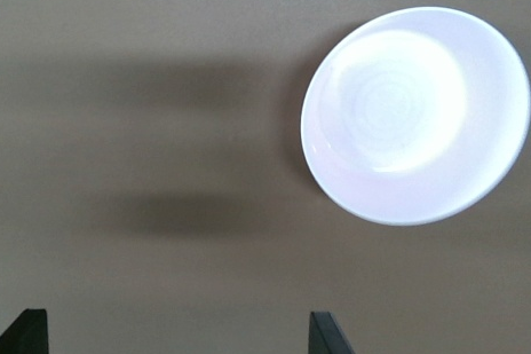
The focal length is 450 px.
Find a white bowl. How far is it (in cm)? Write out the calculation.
Position in the image: (417, 108)
Opposite edges: (369, 22), (463, 209)
Span in the image = √((463 − 369)² + (209 − 22)²) = 209 px
Actual span ≈ 12.1 cm
Distance = focal length × actual span ÷ span in the image = 450 × 12.1 ÷ 209 = 26.1 cm
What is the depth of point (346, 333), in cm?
33.9
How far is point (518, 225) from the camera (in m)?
0.30
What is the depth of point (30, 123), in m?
0.30
